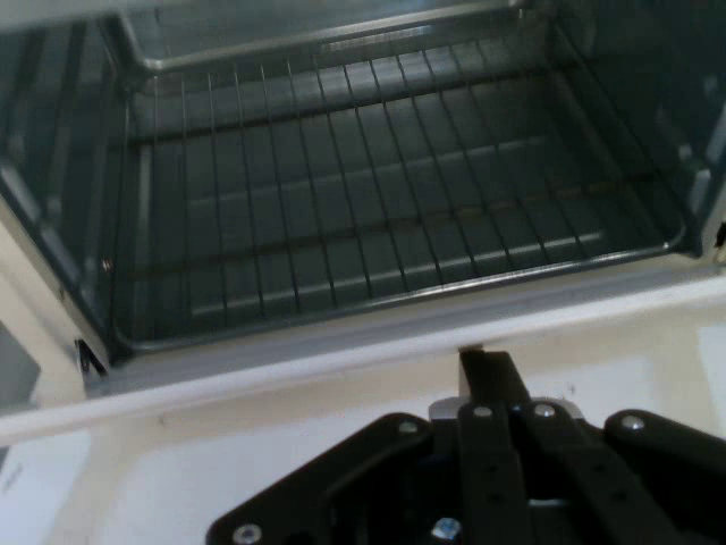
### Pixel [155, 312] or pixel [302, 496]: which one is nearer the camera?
Pixel [302, 496]

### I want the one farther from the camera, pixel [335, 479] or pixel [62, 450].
Pixel [62, 450]

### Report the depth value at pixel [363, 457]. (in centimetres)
~12.4 cm

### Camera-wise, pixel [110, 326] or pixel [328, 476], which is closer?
Pixel [328, 476]

